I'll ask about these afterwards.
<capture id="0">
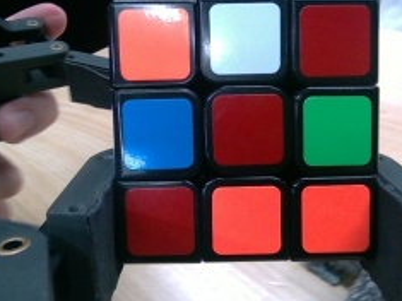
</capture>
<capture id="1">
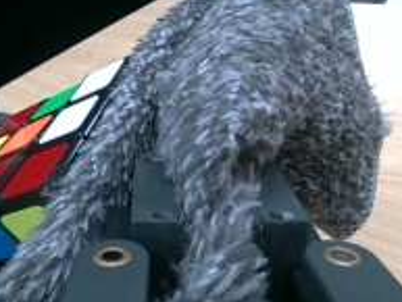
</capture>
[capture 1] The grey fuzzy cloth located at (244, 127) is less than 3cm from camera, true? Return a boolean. false
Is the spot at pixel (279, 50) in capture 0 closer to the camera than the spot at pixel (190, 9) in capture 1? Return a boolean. true
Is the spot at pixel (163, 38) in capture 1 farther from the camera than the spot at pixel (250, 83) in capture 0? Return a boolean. true
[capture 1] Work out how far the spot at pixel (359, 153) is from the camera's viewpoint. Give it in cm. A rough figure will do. 12
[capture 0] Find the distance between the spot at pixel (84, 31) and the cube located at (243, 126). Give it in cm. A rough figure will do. 114
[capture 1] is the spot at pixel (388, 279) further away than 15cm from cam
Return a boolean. false
